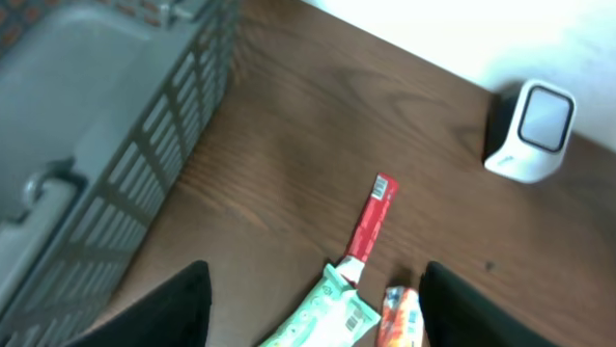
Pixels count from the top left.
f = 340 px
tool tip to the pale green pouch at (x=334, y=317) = 0.308 metres
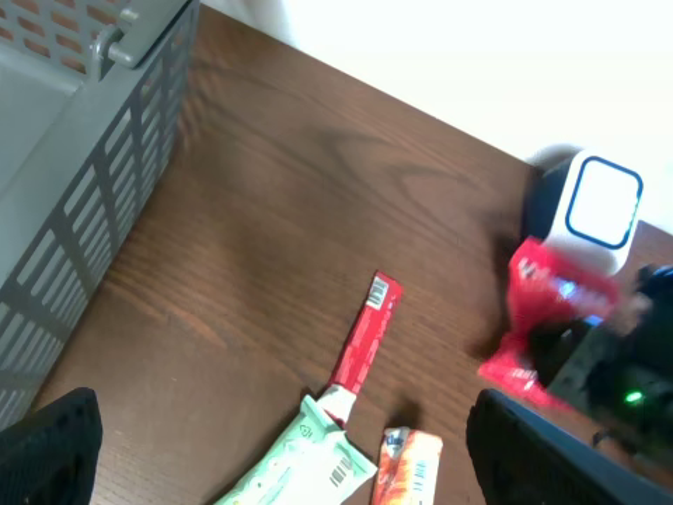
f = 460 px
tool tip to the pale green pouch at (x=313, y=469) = 0.309 metres
